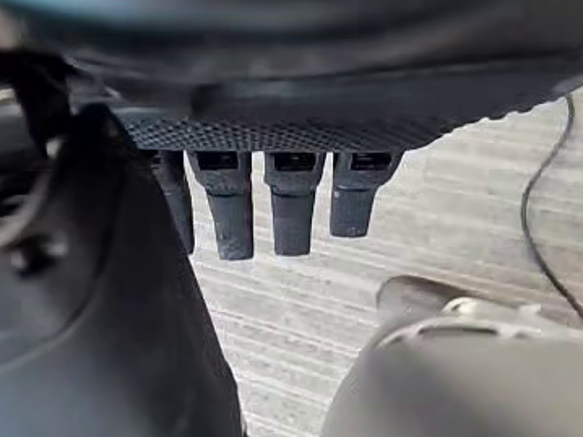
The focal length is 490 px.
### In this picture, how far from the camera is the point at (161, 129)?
81 mm.

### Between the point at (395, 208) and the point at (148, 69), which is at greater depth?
The point at (395, 208).

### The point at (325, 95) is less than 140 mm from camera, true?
Yes.

